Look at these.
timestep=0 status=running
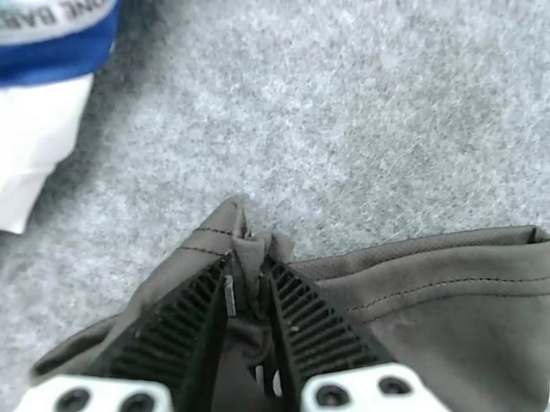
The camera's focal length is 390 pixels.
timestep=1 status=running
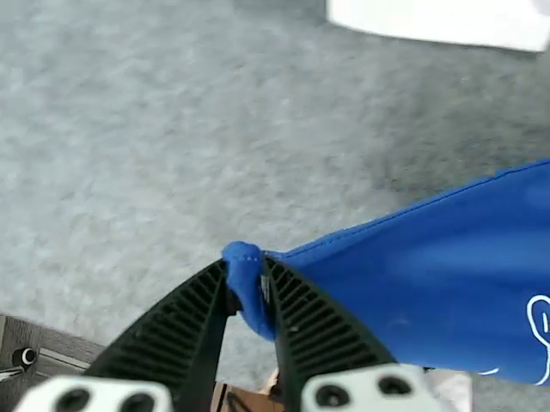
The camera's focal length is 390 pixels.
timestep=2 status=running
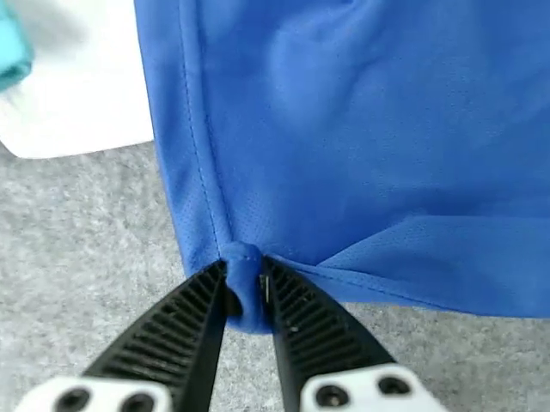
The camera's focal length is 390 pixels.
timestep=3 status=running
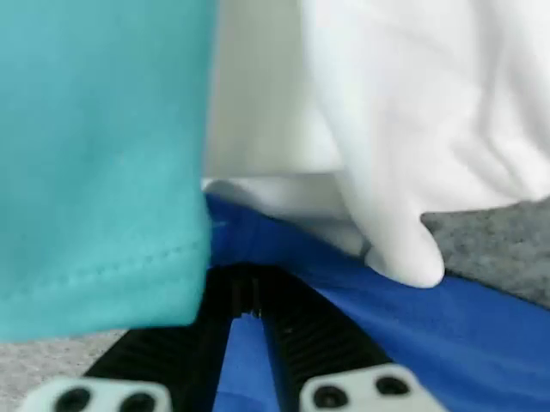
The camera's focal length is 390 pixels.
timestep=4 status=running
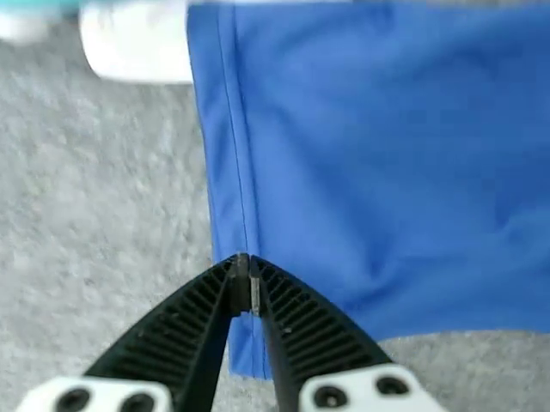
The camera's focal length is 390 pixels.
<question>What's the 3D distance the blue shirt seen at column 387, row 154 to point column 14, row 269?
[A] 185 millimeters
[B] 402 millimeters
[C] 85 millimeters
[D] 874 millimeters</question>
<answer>A</answer>
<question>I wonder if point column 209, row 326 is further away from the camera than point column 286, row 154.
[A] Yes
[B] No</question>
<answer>B</answer>
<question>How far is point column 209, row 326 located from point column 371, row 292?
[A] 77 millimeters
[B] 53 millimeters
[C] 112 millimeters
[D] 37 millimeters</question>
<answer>C</answer>
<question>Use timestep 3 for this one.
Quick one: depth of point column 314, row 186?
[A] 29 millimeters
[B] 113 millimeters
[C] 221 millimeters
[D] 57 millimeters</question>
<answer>B</answer>
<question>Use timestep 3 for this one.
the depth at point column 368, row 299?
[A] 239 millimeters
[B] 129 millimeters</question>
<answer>B</answer>
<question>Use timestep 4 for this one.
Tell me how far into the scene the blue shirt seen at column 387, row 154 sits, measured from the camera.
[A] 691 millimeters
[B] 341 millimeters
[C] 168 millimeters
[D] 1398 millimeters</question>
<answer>C</answer>
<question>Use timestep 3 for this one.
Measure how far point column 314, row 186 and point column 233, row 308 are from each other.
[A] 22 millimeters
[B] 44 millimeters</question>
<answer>B</answer>
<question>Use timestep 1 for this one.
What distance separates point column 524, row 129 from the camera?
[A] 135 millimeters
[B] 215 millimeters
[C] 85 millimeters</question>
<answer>B</answer>
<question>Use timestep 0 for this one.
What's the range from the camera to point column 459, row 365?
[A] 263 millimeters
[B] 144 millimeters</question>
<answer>B</answer>
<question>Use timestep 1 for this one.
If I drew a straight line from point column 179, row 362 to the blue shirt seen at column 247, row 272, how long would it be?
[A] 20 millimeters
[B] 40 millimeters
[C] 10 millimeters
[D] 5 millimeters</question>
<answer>B</answer>
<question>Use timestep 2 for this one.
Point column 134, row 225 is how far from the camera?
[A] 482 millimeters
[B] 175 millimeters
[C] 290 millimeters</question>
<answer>B</answer>
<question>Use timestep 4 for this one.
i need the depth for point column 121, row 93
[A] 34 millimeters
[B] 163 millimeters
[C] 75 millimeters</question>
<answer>B</answer>
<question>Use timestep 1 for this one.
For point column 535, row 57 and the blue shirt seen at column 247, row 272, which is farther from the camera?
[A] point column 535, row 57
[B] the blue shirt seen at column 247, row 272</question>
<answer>A</answer>
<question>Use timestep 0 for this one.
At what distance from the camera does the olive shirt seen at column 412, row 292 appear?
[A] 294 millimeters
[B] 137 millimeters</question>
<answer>B</answer>
